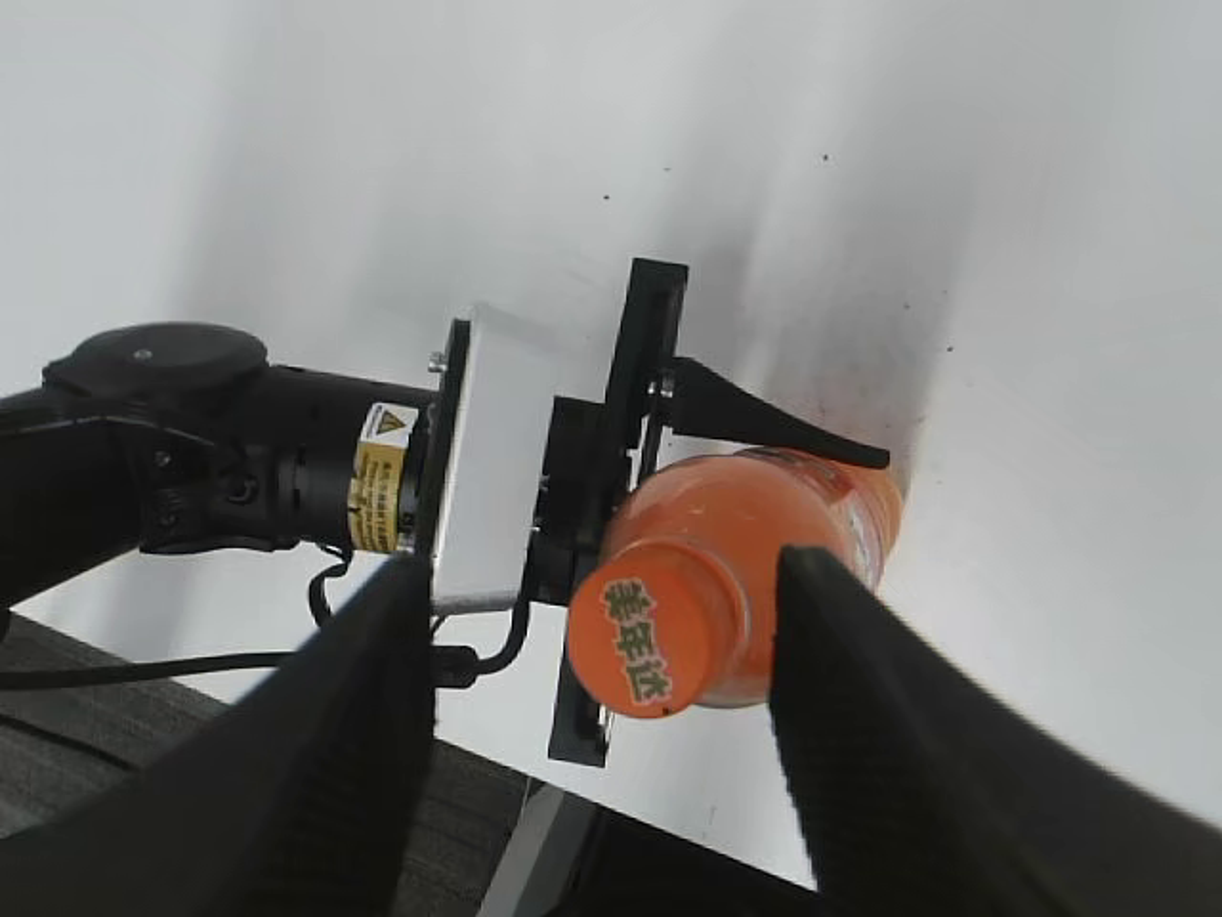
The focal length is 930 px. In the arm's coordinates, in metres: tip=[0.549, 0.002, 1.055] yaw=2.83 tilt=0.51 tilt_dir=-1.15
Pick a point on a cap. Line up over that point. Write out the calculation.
Cap: at (640, 640)
Spot straight below the gripper: (700, 549)
Error right in the picture ≈ -0.008 m
Error up in the picture ≈ -0.014 m
Picture right, in the arm's axes = (cos(yaw), sin(yaw)) = (cos(2.83), sin(2.83)) = (-0.952, 0.307)
Picture up, in the arm's axes = (-sin(yaw), cos(yaw)) = (-0.307, -0.952)
Move = error right × picture right + error up × picture up = -0.008 × (-0.952, 0.307) + (-0.014) × (-0.307, -0.952) = (0.012, 0.011) m
Target = tip + move = (0.549, 0.002) + (0.012, 0.011) = (0.561, 0.013) m
Distance to move = √(0.012² + 0.011²) = 0.016 m
Lined up before moving (within 0.02 m)? 0.016 < 0.02, so yes
